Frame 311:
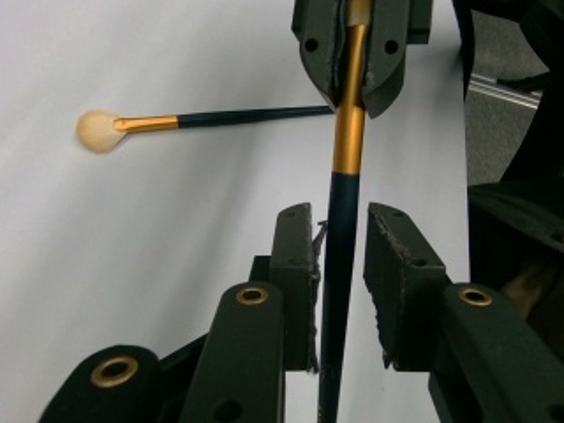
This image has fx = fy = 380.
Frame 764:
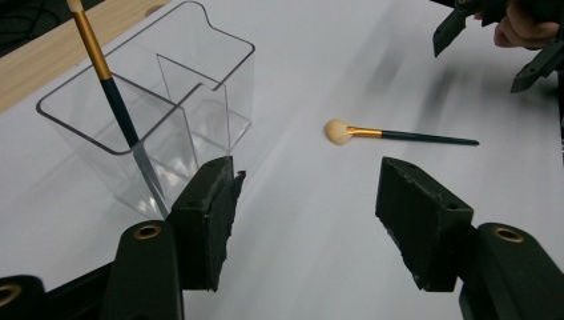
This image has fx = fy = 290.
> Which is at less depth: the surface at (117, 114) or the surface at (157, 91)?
surface at (117, 114)
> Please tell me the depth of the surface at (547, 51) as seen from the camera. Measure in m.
0.217
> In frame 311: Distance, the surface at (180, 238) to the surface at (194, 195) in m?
0.028
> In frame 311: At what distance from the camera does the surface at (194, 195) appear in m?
0.218
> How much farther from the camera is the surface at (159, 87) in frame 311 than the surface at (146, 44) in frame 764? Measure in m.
0.061
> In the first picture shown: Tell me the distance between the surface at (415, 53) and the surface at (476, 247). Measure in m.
0.171
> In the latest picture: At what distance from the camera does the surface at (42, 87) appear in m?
0.283
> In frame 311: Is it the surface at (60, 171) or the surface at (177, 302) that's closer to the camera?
surface at (177, 302)
